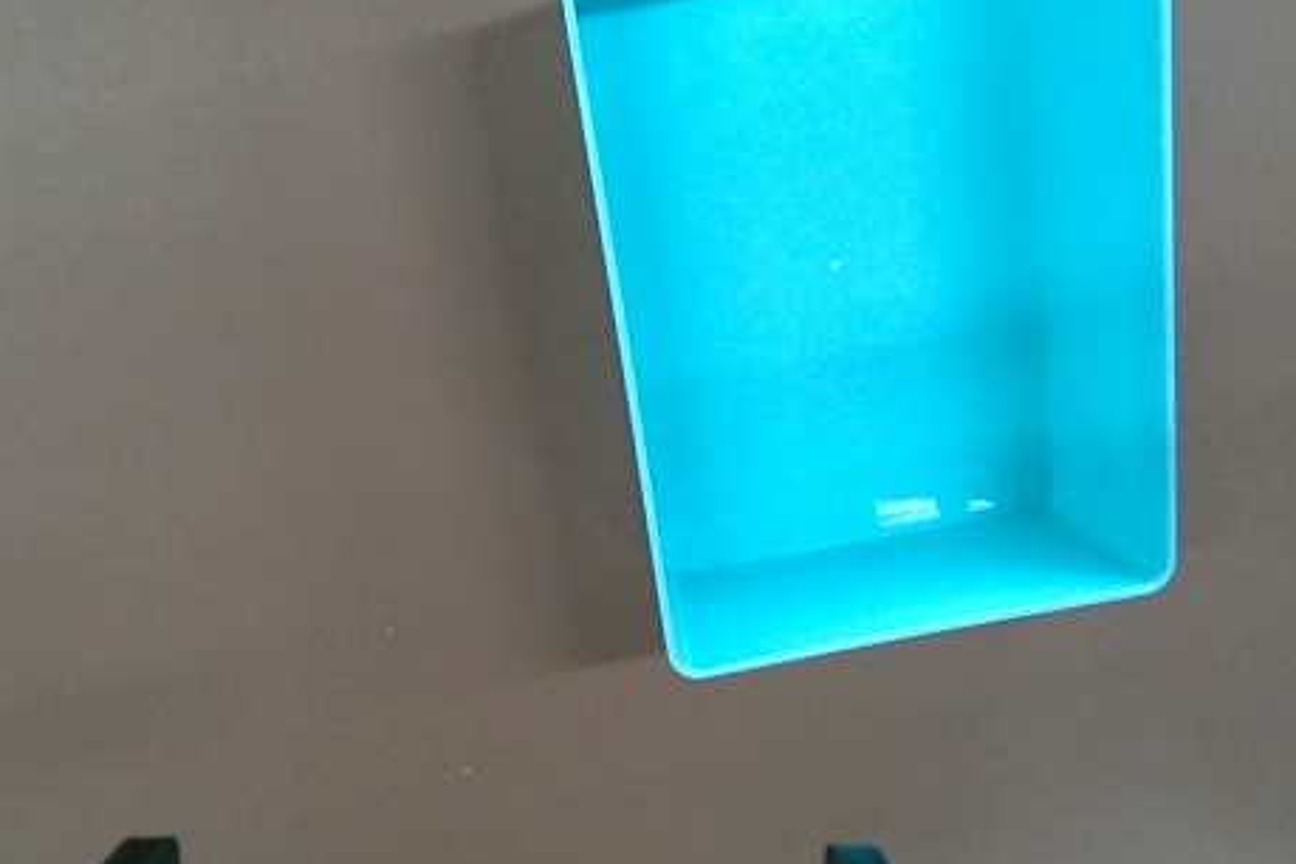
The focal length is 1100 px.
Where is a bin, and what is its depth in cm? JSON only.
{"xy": [888, 244], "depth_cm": 55.2}
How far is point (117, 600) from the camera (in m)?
0.58
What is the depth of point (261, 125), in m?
0.52
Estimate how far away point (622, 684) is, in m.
0.61
